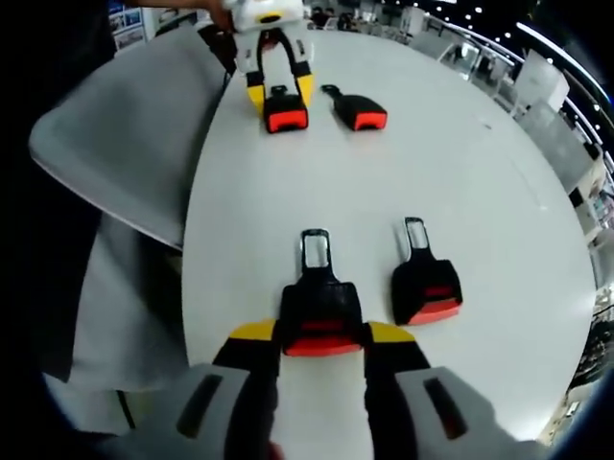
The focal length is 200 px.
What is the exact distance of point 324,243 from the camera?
160mm

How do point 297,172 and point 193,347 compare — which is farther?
point 297,172

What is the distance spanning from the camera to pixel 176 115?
0.18 m

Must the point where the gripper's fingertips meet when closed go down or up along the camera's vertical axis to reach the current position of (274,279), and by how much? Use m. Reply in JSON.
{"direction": "up", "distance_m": 0.029}

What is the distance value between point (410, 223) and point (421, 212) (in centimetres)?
2.3

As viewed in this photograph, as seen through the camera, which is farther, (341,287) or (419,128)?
(419,128)

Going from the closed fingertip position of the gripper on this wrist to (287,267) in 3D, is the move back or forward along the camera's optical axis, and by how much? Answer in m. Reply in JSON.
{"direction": "forward", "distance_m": 0.025}

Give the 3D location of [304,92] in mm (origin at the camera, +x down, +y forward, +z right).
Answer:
(-185, 216, -12)

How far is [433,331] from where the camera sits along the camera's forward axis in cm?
13.0

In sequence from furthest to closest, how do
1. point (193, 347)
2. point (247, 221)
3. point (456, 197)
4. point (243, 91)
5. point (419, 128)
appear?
point (243, 91), point (419, 128), point (456, 197), point (247, 221), point (193, 347)

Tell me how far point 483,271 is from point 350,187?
0.17 meters

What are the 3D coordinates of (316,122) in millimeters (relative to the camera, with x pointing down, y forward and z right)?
(-147, 235, 3)

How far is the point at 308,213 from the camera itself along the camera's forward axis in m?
0.17

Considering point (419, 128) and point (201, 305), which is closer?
point (201, 305)

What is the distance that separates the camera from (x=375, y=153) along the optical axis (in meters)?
0.21

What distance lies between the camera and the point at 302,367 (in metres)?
0.12

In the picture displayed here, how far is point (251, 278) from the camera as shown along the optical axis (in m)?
0.14

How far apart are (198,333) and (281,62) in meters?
0.58

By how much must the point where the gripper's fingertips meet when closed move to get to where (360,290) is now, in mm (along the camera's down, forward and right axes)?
(-20, 19, 31)

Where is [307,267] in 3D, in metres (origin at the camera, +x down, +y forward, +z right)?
(0.023, 0.142, -0.004)

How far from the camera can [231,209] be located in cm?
17.0

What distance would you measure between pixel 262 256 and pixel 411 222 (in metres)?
0.13

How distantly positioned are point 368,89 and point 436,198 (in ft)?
0.88

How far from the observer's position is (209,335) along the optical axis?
12.3 centimetres

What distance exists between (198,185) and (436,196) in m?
0.25

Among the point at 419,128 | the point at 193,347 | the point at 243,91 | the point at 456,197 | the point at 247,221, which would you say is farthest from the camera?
the point at 243,91

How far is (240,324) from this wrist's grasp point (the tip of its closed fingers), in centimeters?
5.7
